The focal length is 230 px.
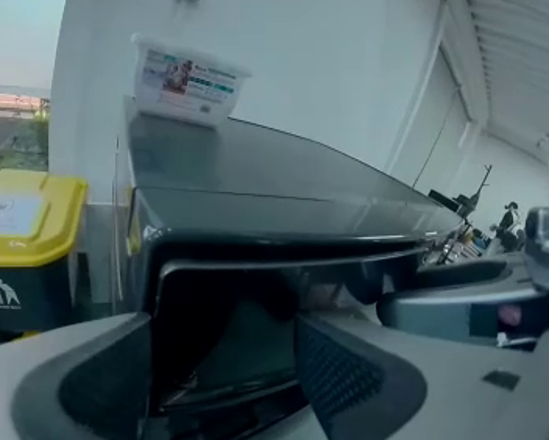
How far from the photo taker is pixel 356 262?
0.396 ft

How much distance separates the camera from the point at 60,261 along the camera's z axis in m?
0.369

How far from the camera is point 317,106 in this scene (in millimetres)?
1142

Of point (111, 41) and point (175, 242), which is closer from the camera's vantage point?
point (175, 242)

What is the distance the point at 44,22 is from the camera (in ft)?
1.332

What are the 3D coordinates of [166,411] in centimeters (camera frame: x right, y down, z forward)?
(-5.3, 10.8, 10.2)

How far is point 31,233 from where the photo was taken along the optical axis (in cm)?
31.0

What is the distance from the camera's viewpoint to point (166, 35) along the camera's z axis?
565mm

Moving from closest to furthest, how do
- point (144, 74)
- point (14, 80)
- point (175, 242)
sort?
1. point (175, 242)
2. point (144, 74)
3. point (14, 80)

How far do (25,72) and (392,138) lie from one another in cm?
235.8

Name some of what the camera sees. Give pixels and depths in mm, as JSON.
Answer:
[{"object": "detergent drawer", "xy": [219, 326], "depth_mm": 95}]

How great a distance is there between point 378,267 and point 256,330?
7.5cm

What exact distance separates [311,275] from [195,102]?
0.845ft

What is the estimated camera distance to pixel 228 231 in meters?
0.088

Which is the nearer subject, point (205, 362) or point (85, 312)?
point (205, 362)

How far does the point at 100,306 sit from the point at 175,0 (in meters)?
1.177

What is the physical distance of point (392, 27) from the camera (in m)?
1.182

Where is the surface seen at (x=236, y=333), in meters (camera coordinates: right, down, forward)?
(-0.016, 0.051, 0.100)
